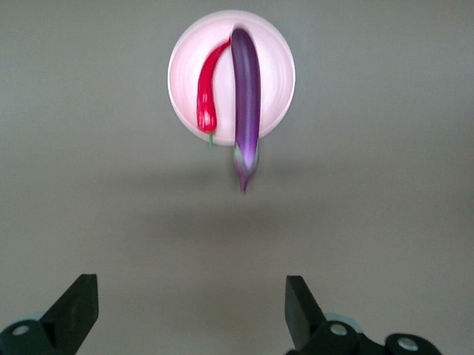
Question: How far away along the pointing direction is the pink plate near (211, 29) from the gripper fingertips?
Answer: about 0.354m

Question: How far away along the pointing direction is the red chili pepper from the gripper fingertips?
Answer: about 0.340m

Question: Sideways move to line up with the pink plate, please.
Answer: right by 0.008m

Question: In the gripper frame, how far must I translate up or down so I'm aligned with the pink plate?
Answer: up by 0.237m

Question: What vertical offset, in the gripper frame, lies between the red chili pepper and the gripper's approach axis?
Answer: up by 0.109m

